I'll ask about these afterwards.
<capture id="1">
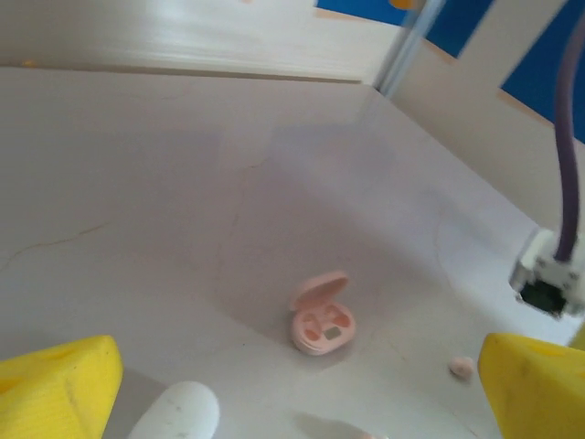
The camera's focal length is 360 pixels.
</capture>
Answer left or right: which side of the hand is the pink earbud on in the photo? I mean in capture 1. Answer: right
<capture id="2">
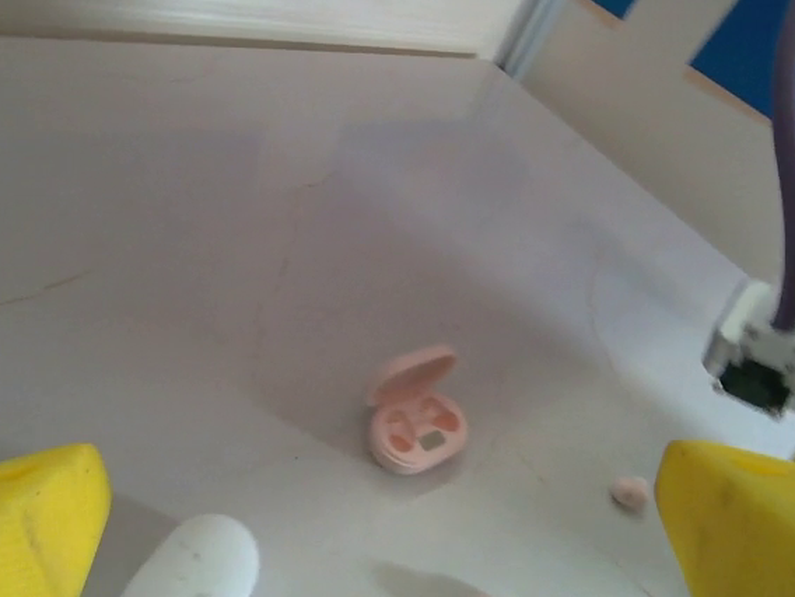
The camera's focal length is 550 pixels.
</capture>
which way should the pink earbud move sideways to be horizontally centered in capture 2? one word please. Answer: left
